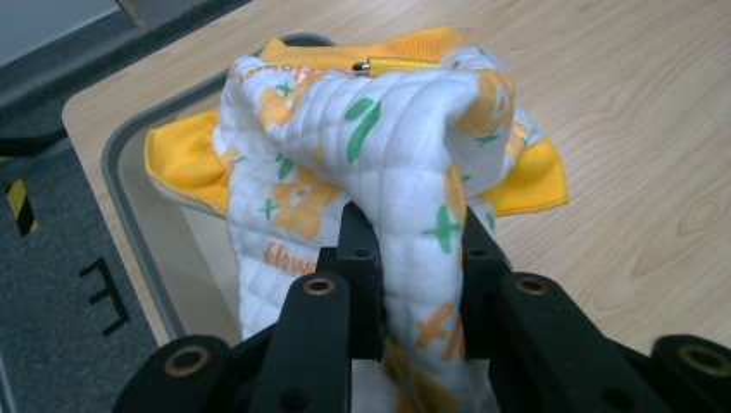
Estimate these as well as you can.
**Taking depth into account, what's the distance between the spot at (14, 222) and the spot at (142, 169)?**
around 105.8 centimeters

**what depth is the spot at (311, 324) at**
around 6.2 centimeters

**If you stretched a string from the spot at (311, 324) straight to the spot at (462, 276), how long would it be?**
around 3.4 centimeters

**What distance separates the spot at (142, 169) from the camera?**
around 29.6 centimeters

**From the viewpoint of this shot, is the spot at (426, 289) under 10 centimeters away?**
yes

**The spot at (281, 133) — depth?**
around 11.8 centimeters

